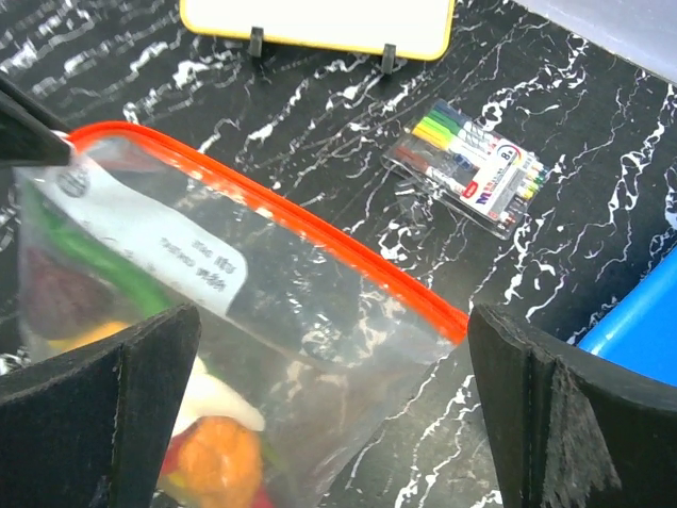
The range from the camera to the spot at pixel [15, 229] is 45.1 centimeters.
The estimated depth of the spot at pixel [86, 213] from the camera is 26.2 centimeters.
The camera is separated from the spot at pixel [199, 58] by 53.8 centimeters.
